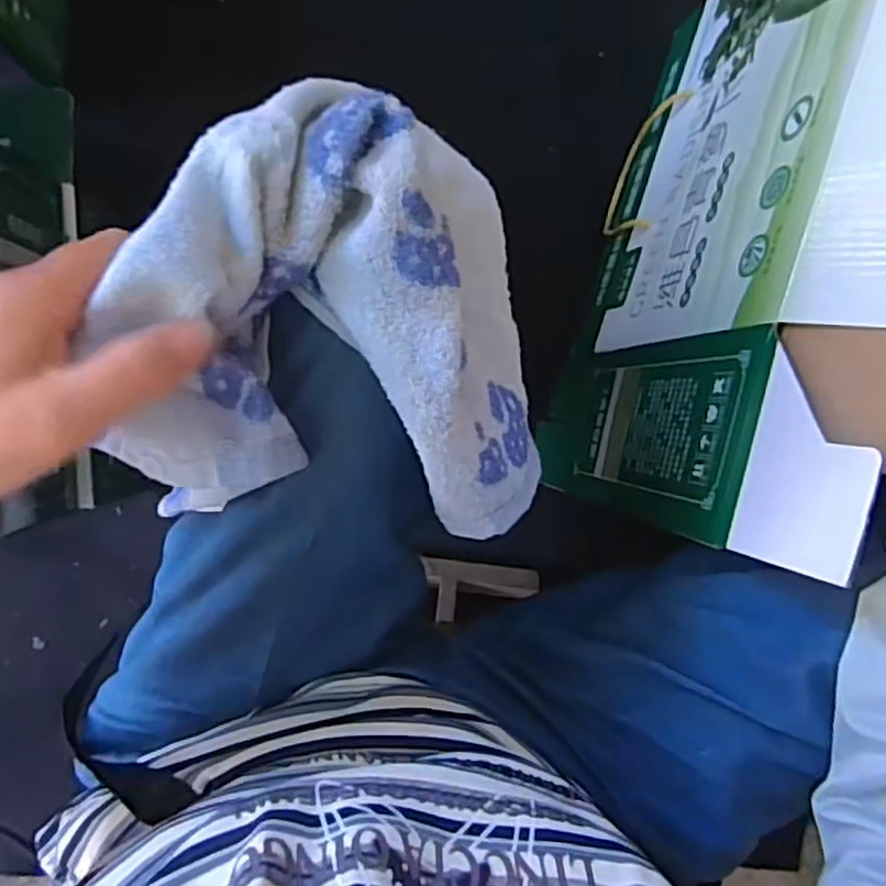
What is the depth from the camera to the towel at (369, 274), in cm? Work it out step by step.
Opposite edges: (76, 338), (519, 338)
Physical span across the view ≈ 19.2 cm
Span in pixels = 519 − 76 = 443 px
Focal length ≈ 730 px
Distance from the camera = focal length × physical span / span in pixels = 730 × 19.2 / 443 = 31.6 cm
